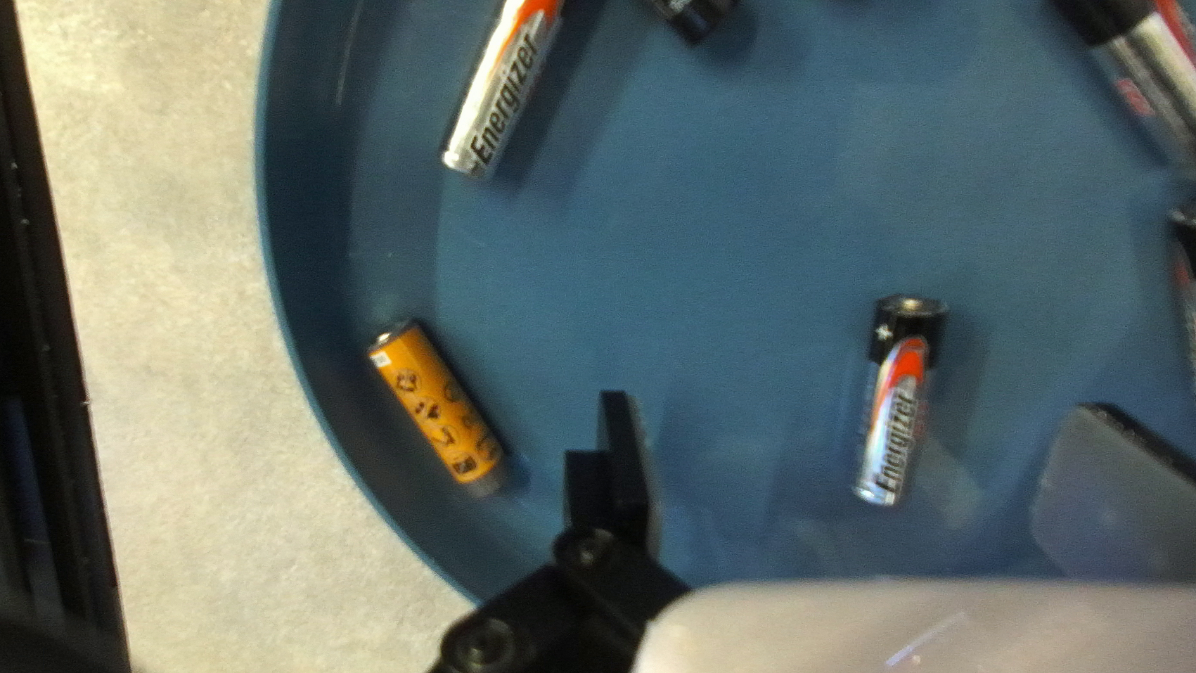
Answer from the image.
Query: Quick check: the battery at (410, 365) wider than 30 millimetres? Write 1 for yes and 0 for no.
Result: 0
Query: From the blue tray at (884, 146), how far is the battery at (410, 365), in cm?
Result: 11.5
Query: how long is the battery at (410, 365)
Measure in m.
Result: 0.049
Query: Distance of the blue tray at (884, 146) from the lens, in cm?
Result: 15.8
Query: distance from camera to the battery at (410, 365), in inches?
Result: 7.0
